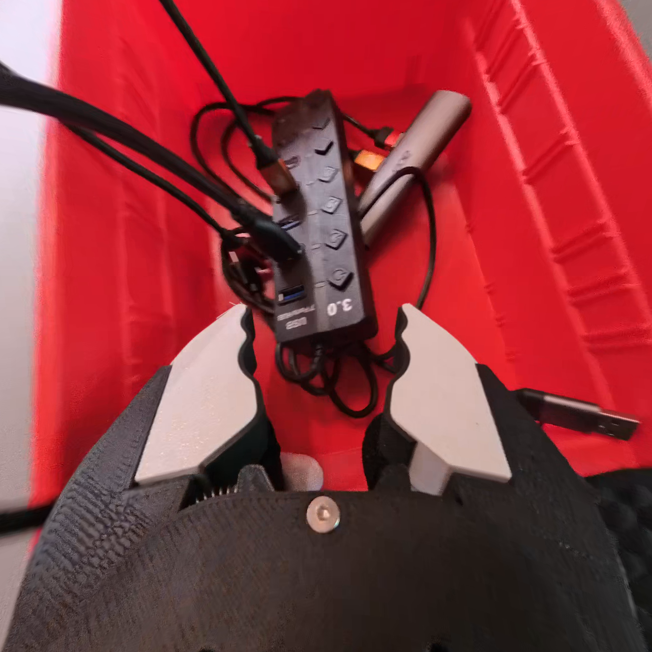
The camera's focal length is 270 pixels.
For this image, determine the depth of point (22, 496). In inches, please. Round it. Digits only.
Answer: 6
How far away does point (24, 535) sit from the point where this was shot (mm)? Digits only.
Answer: 159
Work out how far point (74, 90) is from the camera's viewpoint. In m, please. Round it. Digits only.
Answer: 0.11
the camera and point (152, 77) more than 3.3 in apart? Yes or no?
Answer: yes
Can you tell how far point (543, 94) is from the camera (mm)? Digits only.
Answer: 134
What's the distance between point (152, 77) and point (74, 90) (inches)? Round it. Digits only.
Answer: 3
